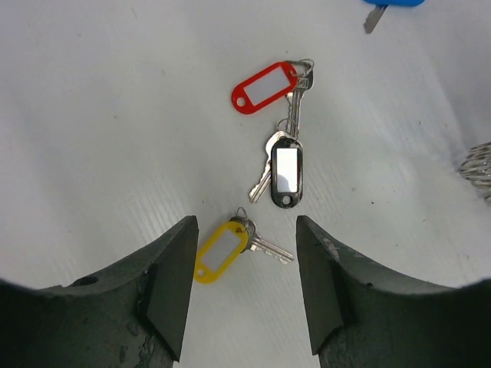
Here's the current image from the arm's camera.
What vertical direction in the picture is the red-tag key at pixel <268, 86> from the yellow-tag key at pixel <230, 246>, up or down? up
Please indicate whether the gripper jaws are to the right or left of the yellow-tag key at pixel <230, 246> in the image. right
So in this frame, is the gripper off to the right or the left of the red-tag key at pixel <268, 86>? left
What displacement of the black-tag key at pixel <286, 175>, in camera-frame left/right, up/down and forward/back, would make it coincide with the red-tag key at pixel <268, 86>? In centimetres, please. left by 1.3 / up by 6.0 / back by 0.3
